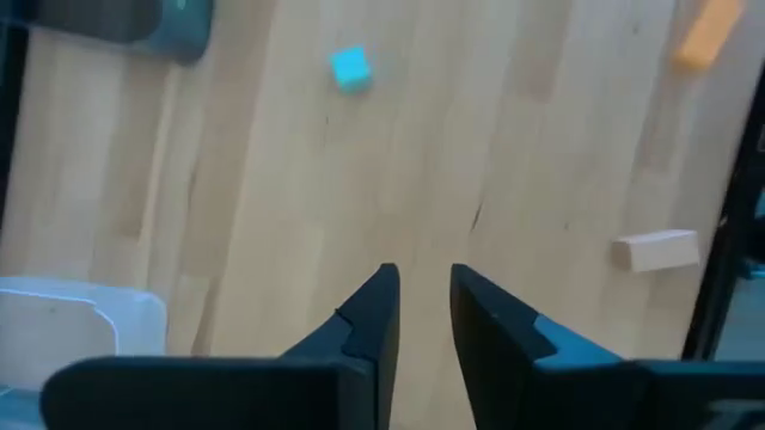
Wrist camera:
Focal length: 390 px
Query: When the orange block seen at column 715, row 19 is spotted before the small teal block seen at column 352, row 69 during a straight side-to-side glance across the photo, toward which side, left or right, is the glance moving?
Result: Left
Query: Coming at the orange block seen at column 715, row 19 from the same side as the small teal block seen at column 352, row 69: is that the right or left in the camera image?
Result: Left
